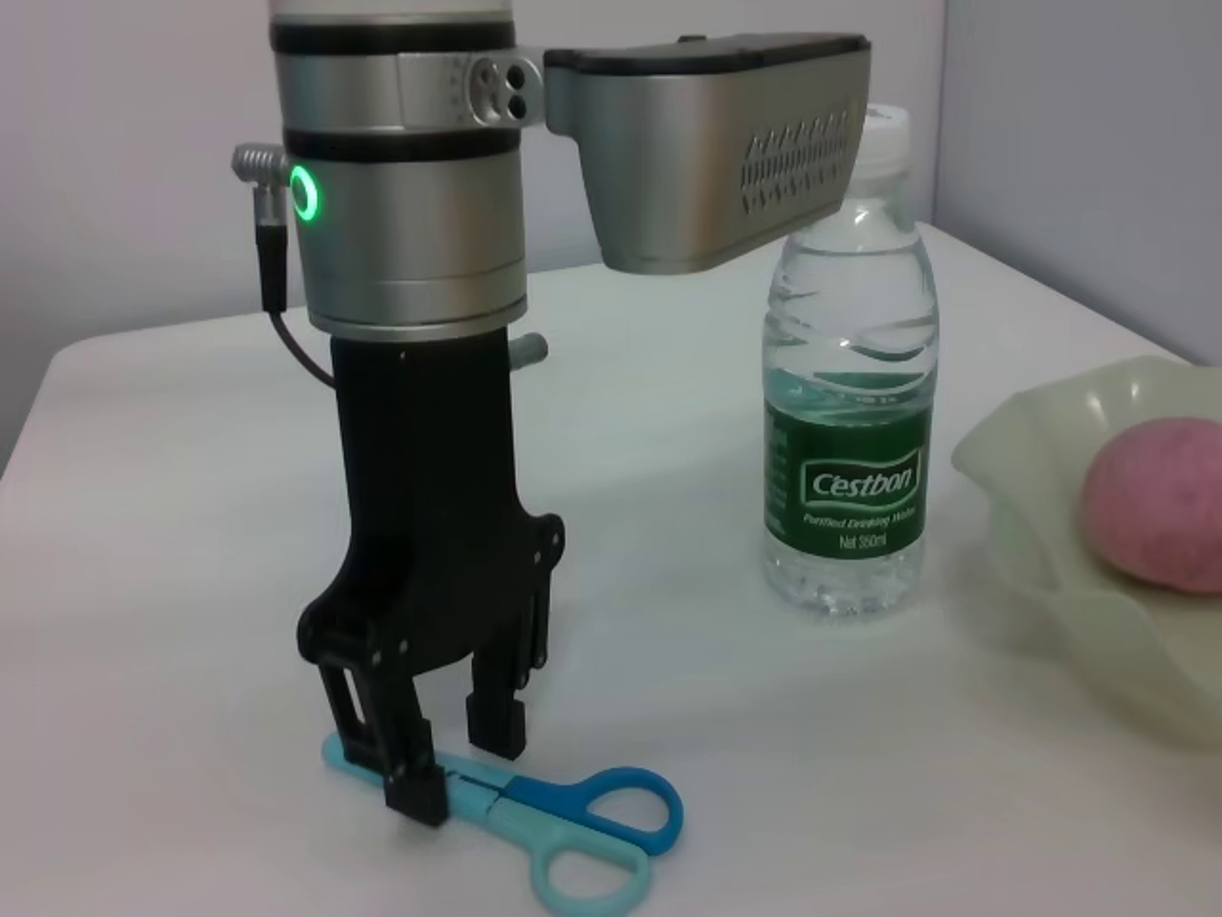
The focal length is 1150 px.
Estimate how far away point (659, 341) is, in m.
0.676
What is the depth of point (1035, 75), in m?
0.722
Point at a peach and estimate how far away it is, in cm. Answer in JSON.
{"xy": [1158, 503], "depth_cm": 40.0}
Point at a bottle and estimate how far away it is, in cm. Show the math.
Location: (852, 392)
Edges: (762, 362), (936, 362)
Size in pixels = 936 - 762 = 174 px
True size ≈ 5.8 cm
Distance from the camera = focal length × true size / size in pixels = 1150 × 5.8 / 174 = 38.3 cm
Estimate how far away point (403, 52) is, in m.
0.248
